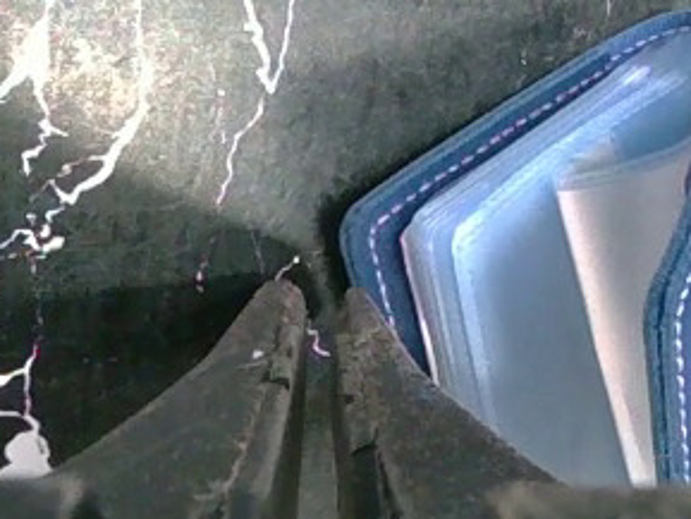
- How far away from the viewer does the point at 673,190 sit? Answer in a sentence.
- As far as I can tell, the point at 673,190 is 0.166 m from the camera.
- Depth estimate for the point at 438,484, please. Answer in a sentence.
- The camera is separated from the point at 438,484 by 0.079 m.
- For my depth test, please say which of the point at 343,249 and the point at 27,269 is the farther object. Answer in a sentence.
- Between the point at 27,269 and the point at 343,249, the one that lies farther from the camera is the point at 343,249.
- How far is the point at 235,393 from where the picture was taken? Tell me briefly.
- The point at 235,393 sits 0.102 m from the camera.
- Please report the distance between the lens and the point at 70,51. Answer in a sentence.
- Seen from the camera, the point at 70,51 lies at a depth of 0.118 m.
- Range to the point at 75,3? Tell me briefly.
- The point at 75,3 is at a depth of 0.116 m.
- I'm wondering how far the point at 343,249 is from the point at 27,269. Answer in a sentence.
- A straight line from the point at 27,269 to the point at 343,249 would be 0.048 m long.
